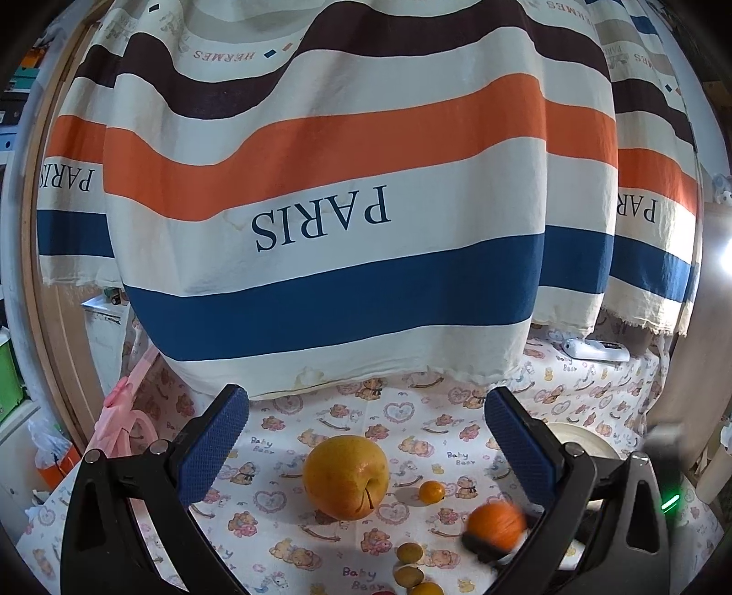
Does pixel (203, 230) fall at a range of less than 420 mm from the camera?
Yep

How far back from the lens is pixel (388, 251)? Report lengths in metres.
It's 0.236 m away.

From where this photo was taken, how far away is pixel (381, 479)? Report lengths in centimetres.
Pixel (381, 479) sits about 23.2 cm away.

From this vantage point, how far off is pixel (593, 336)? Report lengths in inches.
Looks like 15.6 in.

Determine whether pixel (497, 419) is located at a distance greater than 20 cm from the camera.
Nope

